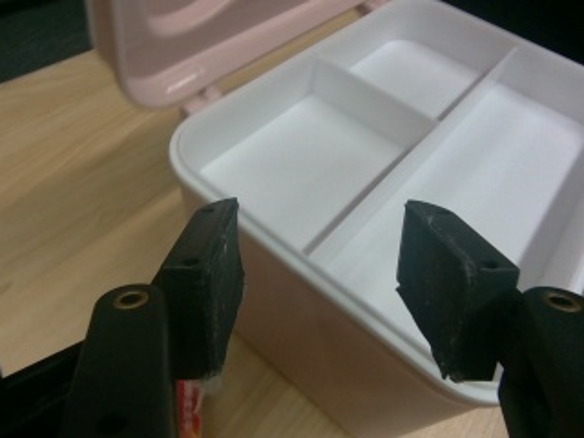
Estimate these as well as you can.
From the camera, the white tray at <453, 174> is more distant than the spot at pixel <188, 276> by 5.5 in.
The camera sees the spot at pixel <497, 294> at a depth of 2.9 in.
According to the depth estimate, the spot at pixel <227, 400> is 8.9 in from the camera.
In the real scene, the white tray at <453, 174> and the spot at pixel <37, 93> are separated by 14.6 in, point to point.
